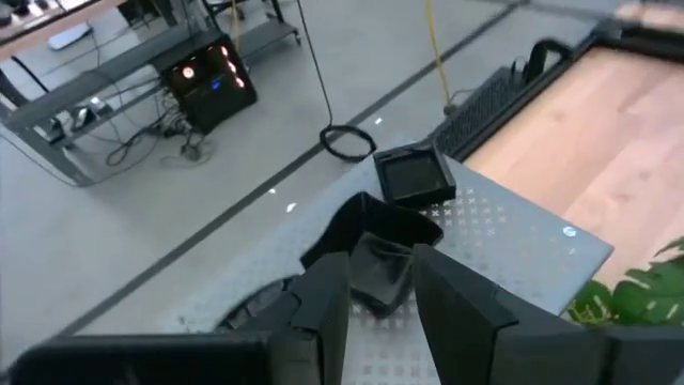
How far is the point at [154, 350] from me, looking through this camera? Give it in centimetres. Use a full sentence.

The z-distance from the camera to the point at [154, 350] is 4 cm.

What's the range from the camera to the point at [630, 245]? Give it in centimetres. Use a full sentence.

The point at [630, 245] is at a depth of 41 cm.

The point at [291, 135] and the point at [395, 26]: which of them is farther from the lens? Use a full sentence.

In terms of distance to the camera, between the point at [291, 135] and the point at [395, 26] the larger belongs to the point at [395, 26].

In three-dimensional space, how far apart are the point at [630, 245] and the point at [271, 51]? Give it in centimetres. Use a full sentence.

The vector from the point at [630, 245] to the point at [271, 51] has a length of 286 cm.

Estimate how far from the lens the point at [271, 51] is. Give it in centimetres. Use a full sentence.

The depth of the point at [271, 51] is 281 cm.

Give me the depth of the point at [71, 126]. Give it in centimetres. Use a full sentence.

The camera is separated from the point at [71, 126] by 225 cm.

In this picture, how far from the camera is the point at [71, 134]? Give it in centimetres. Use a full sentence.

The point at [71, 134] is at a depth of 219 cm.

